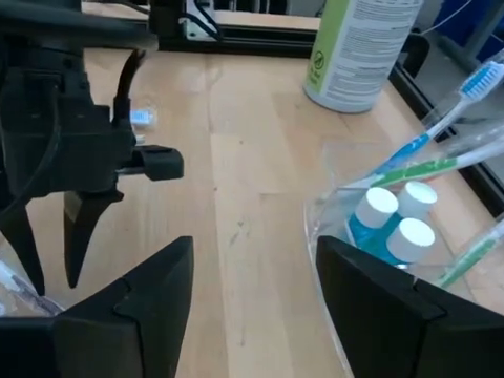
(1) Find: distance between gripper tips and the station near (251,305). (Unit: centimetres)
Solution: 18.1
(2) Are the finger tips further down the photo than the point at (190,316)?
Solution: no
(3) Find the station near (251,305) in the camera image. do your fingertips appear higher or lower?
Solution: higher
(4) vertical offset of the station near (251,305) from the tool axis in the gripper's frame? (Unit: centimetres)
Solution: down: 12.7
